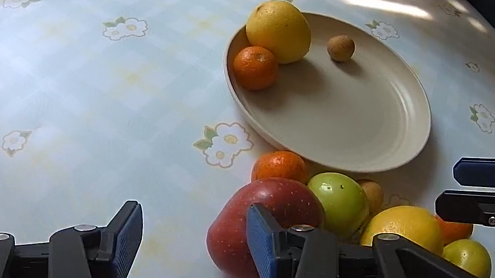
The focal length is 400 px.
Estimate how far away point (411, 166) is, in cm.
30.9
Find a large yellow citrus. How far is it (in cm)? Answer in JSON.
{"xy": [277, 27], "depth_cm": 33.0}
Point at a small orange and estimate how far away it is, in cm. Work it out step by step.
Pixel: (253, 66)
Opposite edges: (234, 75), (276, 60)
Size in pixels = √((276 − 234)² + (75 − 60)²) = 45 px
Actual size ≈ 3.8 cm
Depth = focal length × actual size / size in pixels = 400 × 3.8 / 45 = 33.8 cm
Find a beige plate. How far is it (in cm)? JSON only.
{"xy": [359, 116], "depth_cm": 33.5}
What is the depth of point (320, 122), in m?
0.325
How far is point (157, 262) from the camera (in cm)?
23.8
